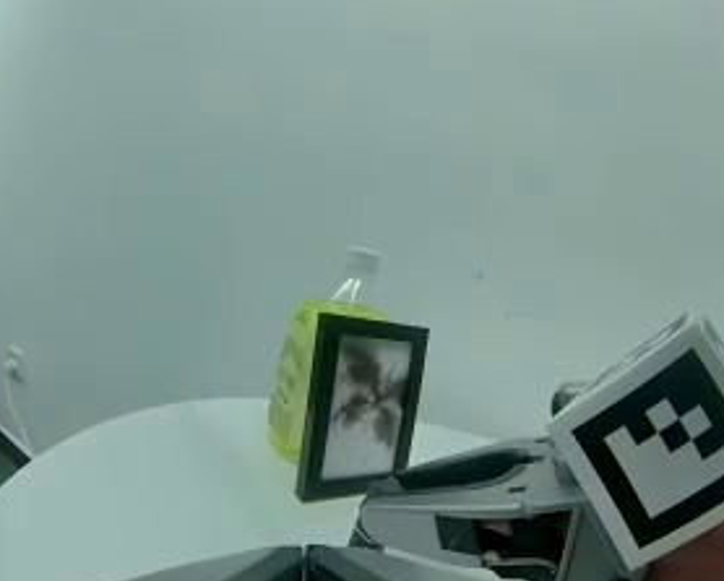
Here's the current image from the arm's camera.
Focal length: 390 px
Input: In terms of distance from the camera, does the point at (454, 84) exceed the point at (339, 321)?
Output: yep
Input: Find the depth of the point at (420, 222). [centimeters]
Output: The camera is separated from the point at (420, 222) by 61.4cm.
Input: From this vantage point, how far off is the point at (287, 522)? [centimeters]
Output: The camera depth at the point at (287, 522) is 26.1cm.
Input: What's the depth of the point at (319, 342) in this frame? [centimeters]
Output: By my estimate, the point at (319, 342) is 30.1cm from the camera.
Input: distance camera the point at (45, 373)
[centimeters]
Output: Along the camera's viewing axis, the point at (45, 373) is 92.6cm out.
